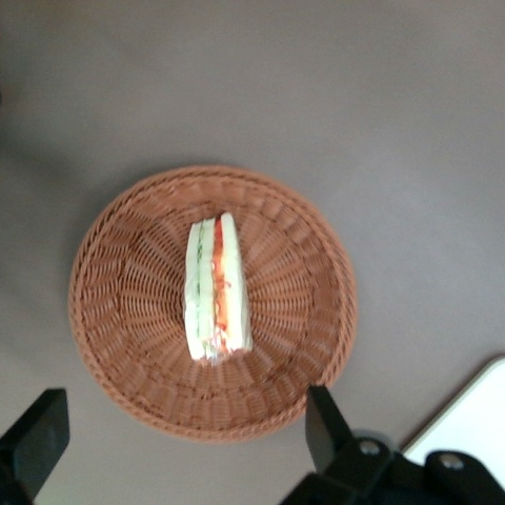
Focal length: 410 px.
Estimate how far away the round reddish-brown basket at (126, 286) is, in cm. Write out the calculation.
Actual size ≈ 29.9 cm
Edges: (114, 400), (310, 204)
Apparent size = sqrt((310 - 114)^2 + (400 - 204)^2) = 277 px
Distance from the camera = focal length * actual size / apparent size = 410 * 29.9 / 277 = 44.3 cm
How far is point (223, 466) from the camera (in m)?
0.51
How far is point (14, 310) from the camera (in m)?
0.48
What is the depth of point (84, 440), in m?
0.51
